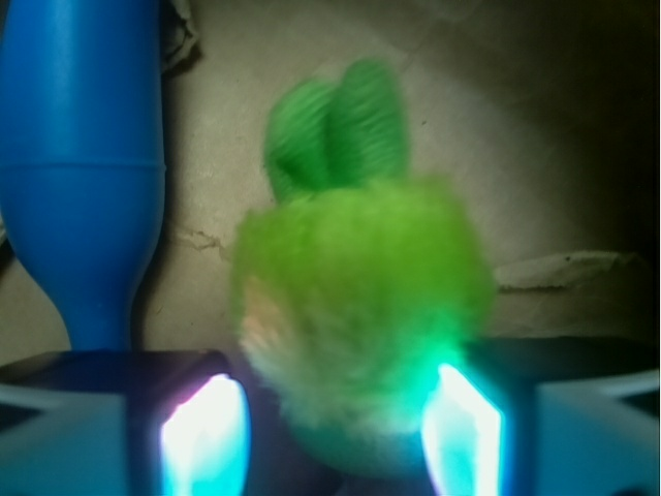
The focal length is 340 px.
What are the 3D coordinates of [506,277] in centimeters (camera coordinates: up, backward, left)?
(-0.6, -8.3, -4.8)

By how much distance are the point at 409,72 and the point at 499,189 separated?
0.037 metres

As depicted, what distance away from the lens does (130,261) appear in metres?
0.070

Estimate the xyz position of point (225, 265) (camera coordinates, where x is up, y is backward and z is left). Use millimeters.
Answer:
(-3, -86, 22)

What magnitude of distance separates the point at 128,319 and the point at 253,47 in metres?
0.076

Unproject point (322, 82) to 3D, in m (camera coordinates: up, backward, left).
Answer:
(0.043, -0.086, -0.002)

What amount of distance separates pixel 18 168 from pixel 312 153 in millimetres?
58

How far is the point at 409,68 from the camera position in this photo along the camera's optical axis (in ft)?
0.276

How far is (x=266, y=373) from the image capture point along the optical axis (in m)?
0.076

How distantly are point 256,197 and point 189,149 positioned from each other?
22mm

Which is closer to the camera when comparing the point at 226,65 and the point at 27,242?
the point at 27,242

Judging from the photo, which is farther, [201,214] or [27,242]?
[201,214]

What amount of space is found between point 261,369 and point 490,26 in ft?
0.317

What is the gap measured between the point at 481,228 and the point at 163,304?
83mm

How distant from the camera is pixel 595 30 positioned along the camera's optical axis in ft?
0.218

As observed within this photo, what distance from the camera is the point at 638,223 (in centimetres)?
7.7

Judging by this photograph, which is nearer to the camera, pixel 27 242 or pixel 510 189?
pixel 27 242

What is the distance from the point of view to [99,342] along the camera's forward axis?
7.4cm

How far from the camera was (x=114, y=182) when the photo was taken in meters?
0.063

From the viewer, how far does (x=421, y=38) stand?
0.269 ft

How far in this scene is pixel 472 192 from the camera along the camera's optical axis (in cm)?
8.5
